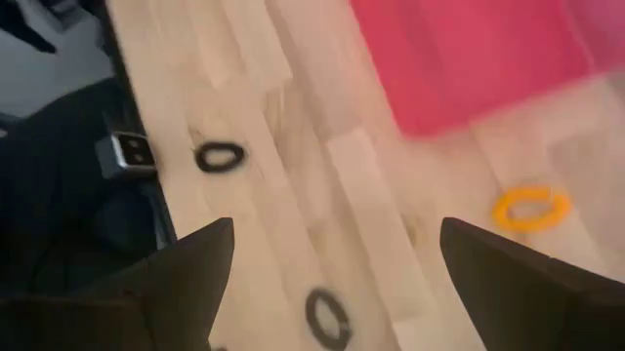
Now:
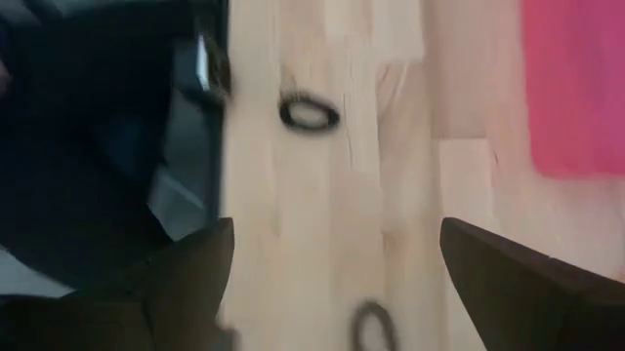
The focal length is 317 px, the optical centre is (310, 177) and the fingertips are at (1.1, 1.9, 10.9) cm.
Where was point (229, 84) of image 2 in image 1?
[152, 158]
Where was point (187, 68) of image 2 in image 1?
[109, 161]
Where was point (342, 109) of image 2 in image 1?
[244, 142]
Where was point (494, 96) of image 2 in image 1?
[357, 88]
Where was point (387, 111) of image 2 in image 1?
[278, 132]
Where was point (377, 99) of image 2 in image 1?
[268, 125]
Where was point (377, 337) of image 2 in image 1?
[329, 314]
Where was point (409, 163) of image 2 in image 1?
[309, 168]
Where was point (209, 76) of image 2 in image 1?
[127, 160]
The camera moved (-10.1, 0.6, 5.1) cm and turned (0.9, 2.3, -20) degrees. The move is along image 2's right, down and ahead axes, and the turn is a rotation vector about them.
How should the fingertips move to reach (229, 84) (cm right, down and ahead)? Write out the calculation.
Same point in image 1: (152, 158)
Lens distortion: small
Corrected for the turn = (152, 158) rotated by (-0.9, -2.3, 20) degrees = (152, 106)
Shift in x = 152 - 229 = -77 px
Pixels from centre = 152 - 310 = -158 px
Depth = (focal length * move right - pixels from centre * move ahead) / shift = (317 * (-10.1) - (-158) * 5.1) / (-77) = (-3201.7 - (-805.8)) / (-77) = -2395.9 / (-77) = 31.1 cm
Right of the camera = (x - centre x) * depth / focal length = (229 - 310) * 31.1 / 317 = -7.9 cm
Down from the camera = (y - centre y) * depth / focal length = (84 - 177) * 31.1 / 317 = -9.1 cm
From the fingertips = (right, down, depth) - fingertips = (-7.9, -9.1, 31.1) - (1.1, 1.9, 10.9) = (-9.0, -11.0, 20.2) cm
Would the fingertips close on that exact spot? no
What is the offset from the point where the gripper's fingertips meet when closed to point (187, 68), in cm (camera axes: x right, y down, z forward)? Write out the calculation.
Same point in image 1: (109, 161)
Lens distortion: small
Corrected for the turn = (109, 161) rotated by (-0.9, -2.3, 20) degrees = (109, 94)
Shift in x = 109 - 187 = -78 px
Pixels from centre = 109 - 310 = -201 px
Depth = (focal length * move right - pixels from centre * move ahead) / shift = (317 * (-10.1) - (-201) * 5.1) / (-78) = (-3201.7 - (-1025.1)) / (-78) = -2176.6 / (-78) = 27.9 cm
Right of the camera = (x - centre x) * depth / focal length = (187 - 310) * 27.9 / 317 = -10.8 cm
Down from the camera = (y - centre y) * depth / focal length = (68 - 177) * 27.9 / 317 = -9.6 cm
From the fingertips = (right, down, depth) - fingertips = (-10.8, -9.6, 27.9) - (1.1, 1.9, 10.9) = (-11.9, -11.5, 17.0) cm
Would the fingertips close on that exact spot? no
